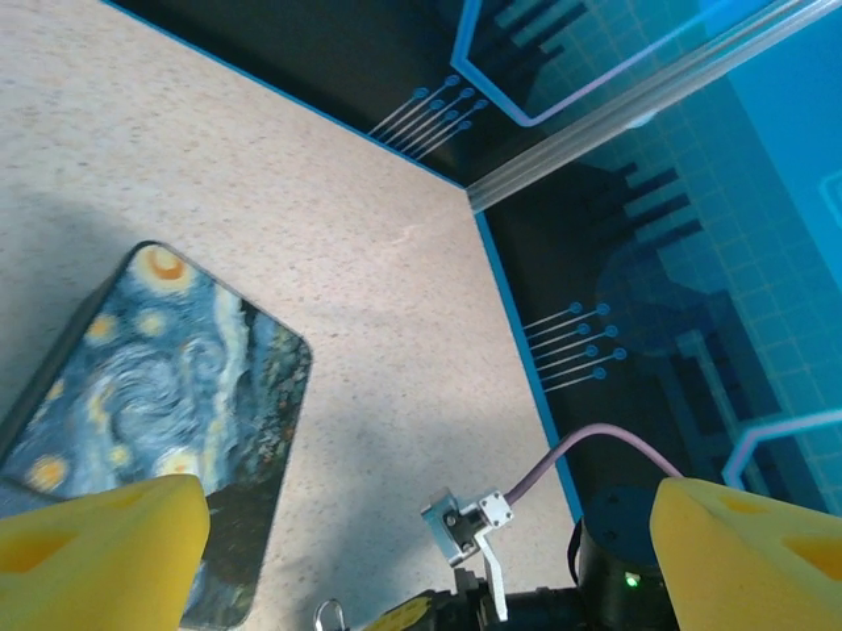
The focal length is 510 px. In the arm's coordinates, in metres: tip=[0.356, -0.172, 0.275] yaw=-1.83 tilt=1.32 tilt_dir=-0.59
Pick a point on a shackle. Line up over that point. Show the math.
Shackle: at (326, 613)
Going straight down, the gripper lands: left of the picture
Error right in the picture ≈ 0.207 m
Error up in the picture ≈ 0.032 m
Picture right, in the arm's axes = (cos(yaw), sin(yaw)) = (cos(-1.83), sin(-1.83)) = (-0.256, -0.967)
Picture up, in the arm's axes = (-sin(yaw), cos(yaw)) = (0.967, -0.256)
Move = error right × picture right + error up × picture up = 0.207 × (-0.256, -0.967) + 0.032 × (0.967, -0.256) = (-0.022, -0.208) m
Goal = tip + move = (0.356, -0.172) + (-0.022, -0.208) = (0.334, -0.380) m
Distance to move = √((-0.022)² + (-0.208)²) = 0.209 m
Lined up before moving (within 0.02 m)? 0.209 ≥ 0.02, so no
